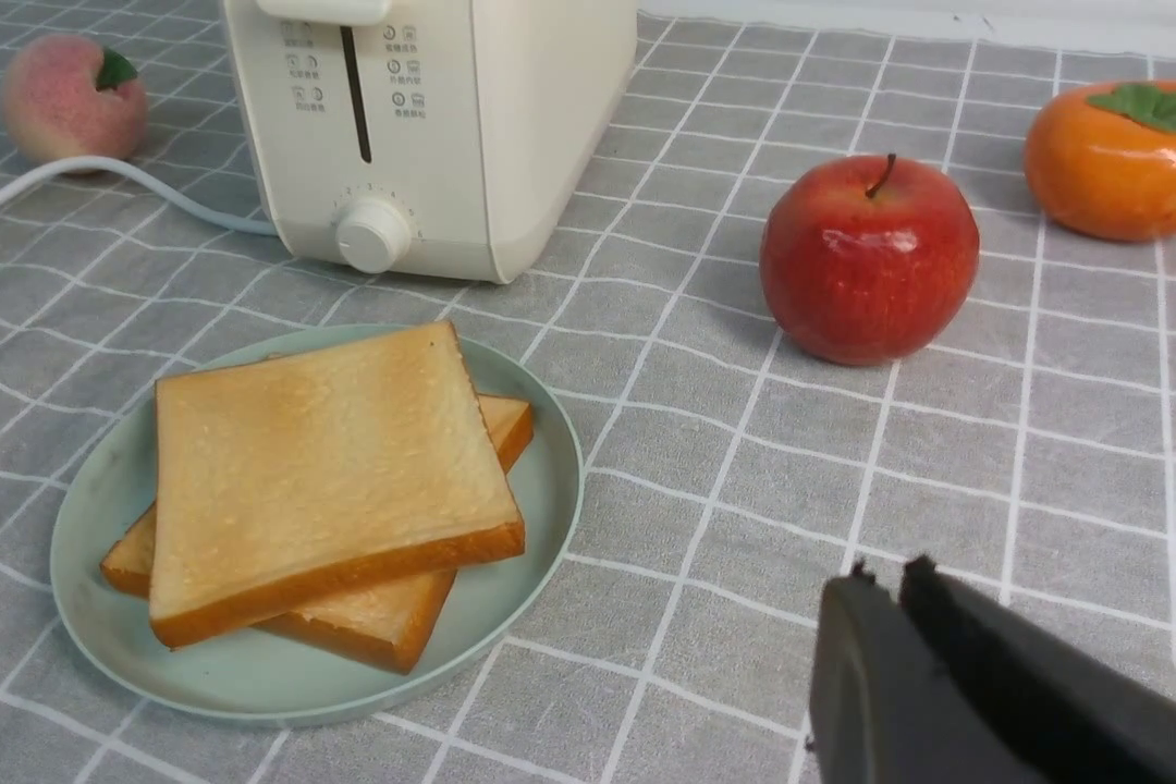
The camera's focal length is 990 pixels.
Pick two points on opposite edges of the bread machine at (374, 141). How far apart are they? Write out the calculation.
True span ≈ 16.9 cm
Endpoints: (248, 141), (597, 141)
Apparent span = 597 - 248 = 349 px
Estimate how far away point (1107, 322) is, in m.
0.415
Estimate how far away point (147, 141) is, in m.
0.615
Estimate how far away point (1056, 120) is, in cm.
44.3
